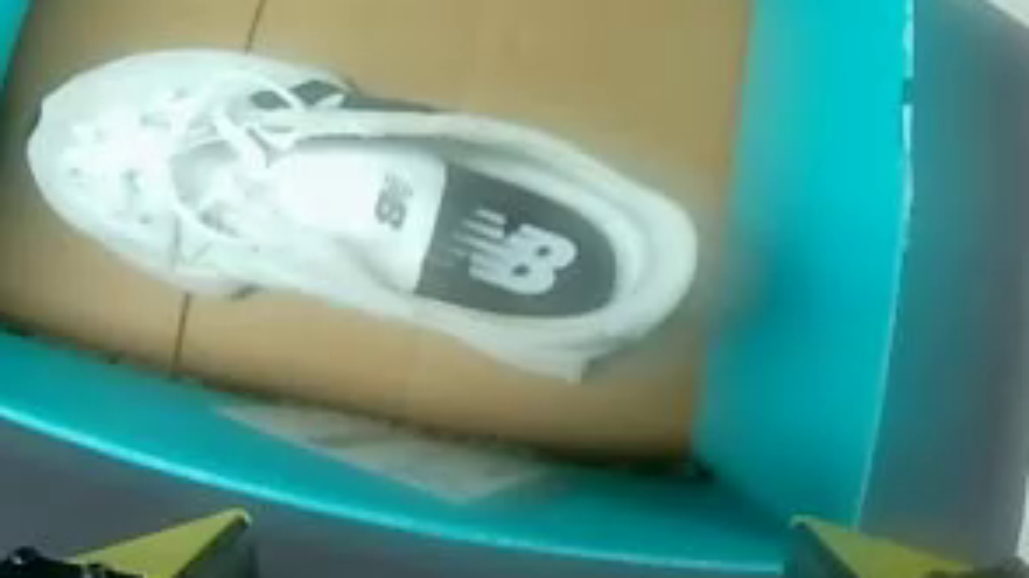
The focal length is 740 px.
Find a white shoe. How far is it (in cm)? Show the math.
Location: (229, 173)
Endpoints: (339, 304), (385, 103)
Apparent size = √((385 - 339)² + (304 - 103)²) = 206 px
Actual size ≈ 7.4 cm
Distance = focal length × actual size / apparent size = 740 × 7.4 / 206 = 26.6 cm
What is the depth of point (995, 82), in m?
0.41
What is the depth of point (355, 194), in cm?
25.5
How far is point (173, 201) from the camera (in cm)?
25.5
